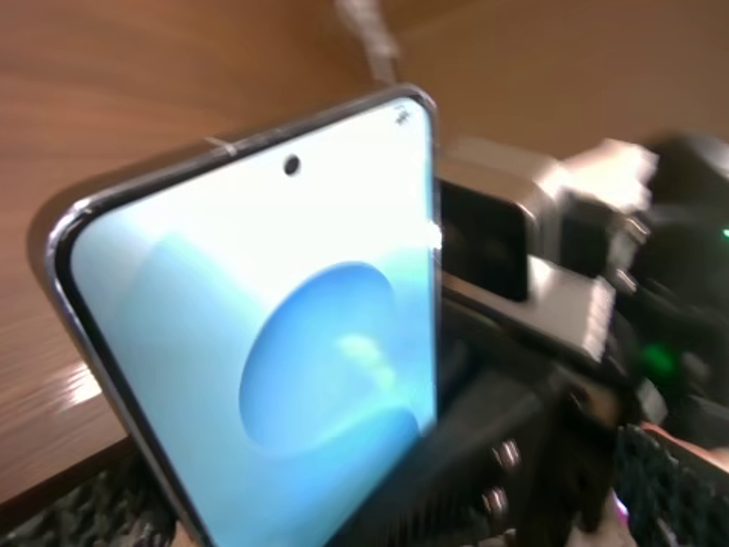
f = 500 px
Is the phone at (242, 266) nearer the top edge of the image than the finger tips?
Yes
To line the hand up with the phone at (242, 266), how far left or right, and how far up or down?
Left by 1.0 inches, up by 1.6 inches
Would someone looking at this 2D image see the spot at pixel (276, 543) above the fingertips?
No
